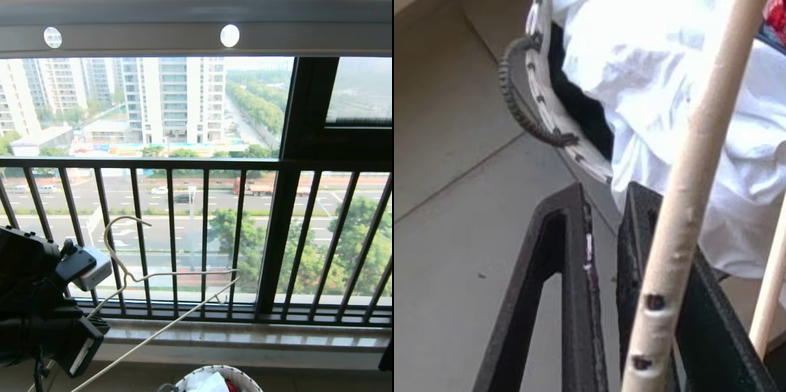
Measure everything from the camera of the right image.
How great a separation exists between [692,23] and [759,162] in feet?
0.536

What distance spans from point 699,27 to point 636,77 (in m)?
0.082

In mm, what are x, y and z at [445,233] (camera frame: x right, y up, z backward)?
(-238, -61, -1245)

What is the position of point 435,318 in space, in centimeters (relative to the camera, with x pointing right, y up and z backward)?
(-25.6, -20.1, -124.0)

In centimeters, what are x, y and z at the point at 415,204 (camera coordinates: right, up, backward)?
(-28.7, -1.5, -124.7)

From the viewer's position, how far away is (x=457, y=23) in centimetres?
125.5

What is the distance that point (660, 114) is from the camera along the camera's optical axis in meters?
0.845

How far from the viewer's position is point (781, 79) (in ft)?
2.760

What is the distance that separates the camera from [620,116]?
2.855 feet

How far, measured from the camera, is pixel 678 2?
2.776ft

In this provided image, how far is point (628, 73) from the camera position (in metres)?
0.841

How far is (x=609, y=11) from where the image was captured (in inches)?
34.30

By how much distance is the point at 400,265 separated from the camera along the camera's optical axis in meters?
1.244

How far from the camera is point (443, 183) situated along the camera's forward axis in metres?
1.247
